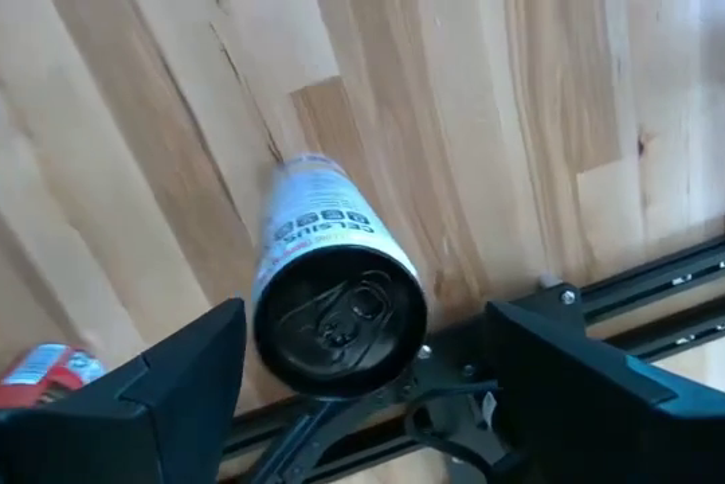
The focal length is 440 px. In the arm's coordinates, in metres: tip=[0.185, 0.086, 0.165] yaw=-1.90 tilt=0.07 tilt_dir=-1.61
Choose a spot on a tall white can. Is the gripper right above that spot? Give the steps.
Tall white can: pixel (333, 288)
Going straight down, the gripper lands at: (363, 277)
Error right in the image ≈ -0.009 m
Error up in the image ≈ -0.003 m
Image right, in the arm's axes = (cos(yaw), sin(yaw)) = (cos(-1.90), sin(-1.90)) = (-0.323, -0.946)
Image up, in the arm's axes = (-sin(yaw), cos(yaw)) = (0.946, -0.323)
Move = error right × image right + error up × image up = -0.009 × (-0.323, -0.946) + (-0.003) × (0.946, -0.323) = (0.000, 0.009) m
Goal = tip + move = (0.185, 0.086) + (0.000, 0.009) = (0.185, 0.095) m
Distance to move = √(0.000² + 0.009²) = 0.009 m
Lined up (within 0.02 m)? 0.009 < 0.02, so yes
